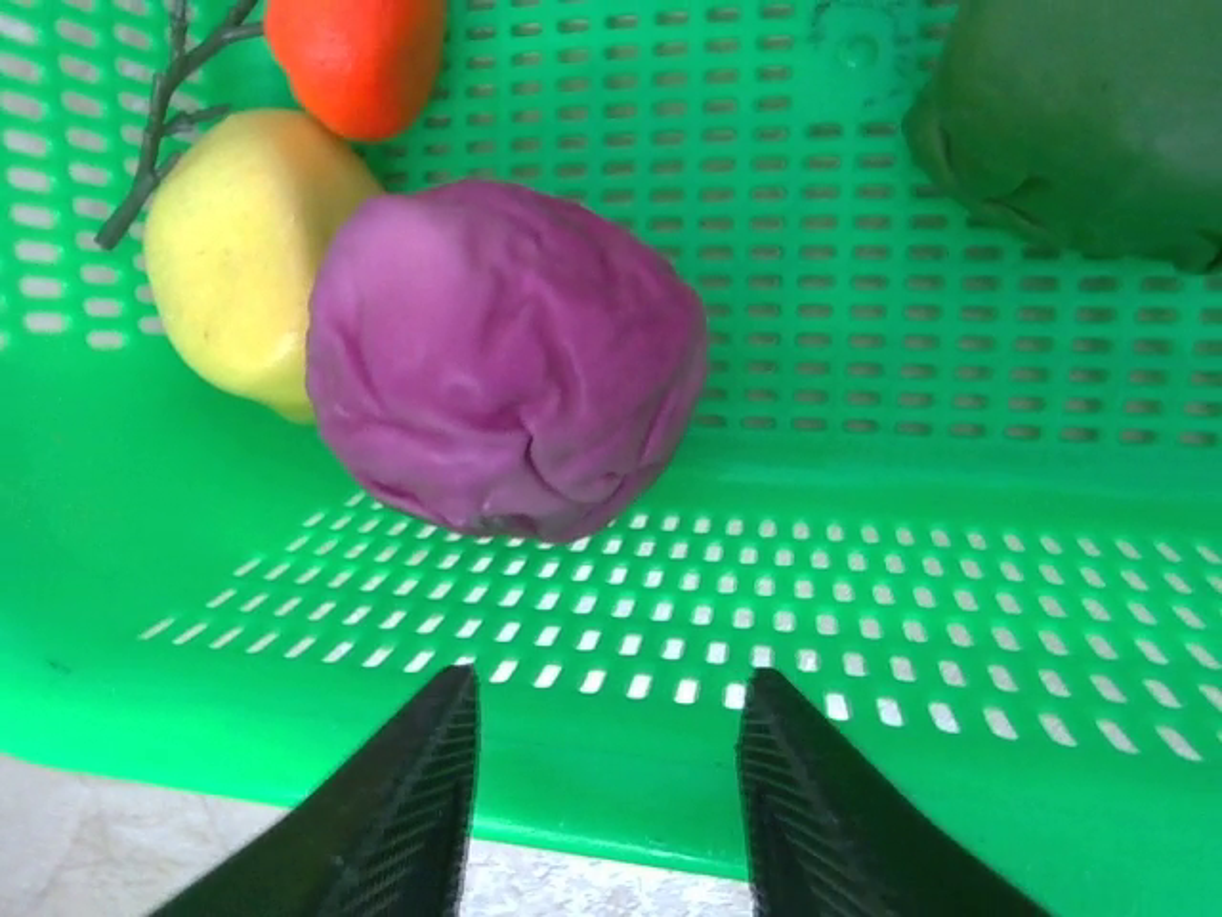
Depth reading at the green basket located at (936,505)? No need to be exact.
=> Close to 169 mm.
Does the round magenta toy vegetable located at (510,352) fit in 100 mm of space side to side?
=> Yes
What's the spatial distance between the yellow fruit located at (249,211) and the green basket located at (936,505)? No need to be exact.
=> Best guess: 160 mm.
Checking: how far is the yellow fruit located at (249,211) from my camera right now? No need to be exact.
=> It's about 151 mm away.
